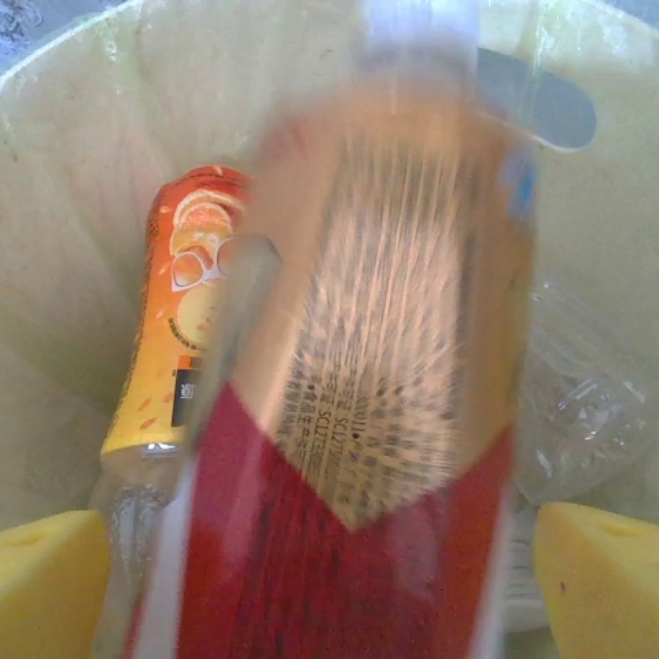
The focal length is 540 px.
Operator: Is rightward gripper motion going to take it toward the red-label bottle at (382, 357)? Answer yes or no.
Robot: yes
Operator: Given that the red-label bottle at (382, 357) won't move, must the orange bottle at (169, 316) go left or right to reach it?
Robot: right
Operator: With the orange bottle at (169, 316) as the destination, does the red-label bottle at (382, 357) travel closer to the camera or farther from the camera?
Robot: farther
